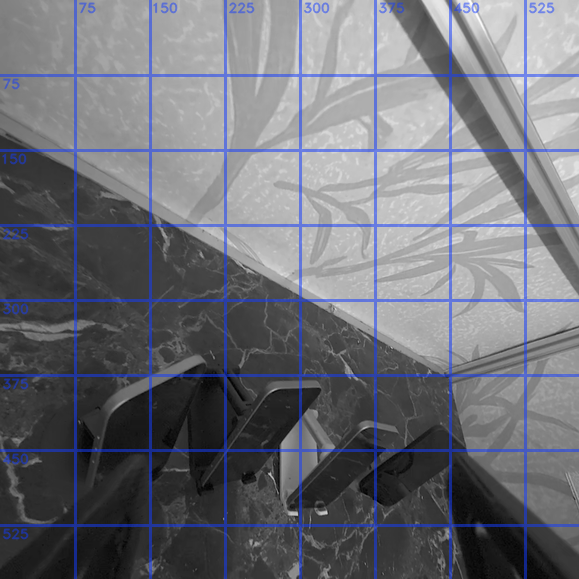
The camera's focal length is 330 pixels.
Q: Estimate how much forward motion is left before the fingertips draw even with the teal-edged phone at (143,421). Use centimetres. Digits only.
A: 9.4
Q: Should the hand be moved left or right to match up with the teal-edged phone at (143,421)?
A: left
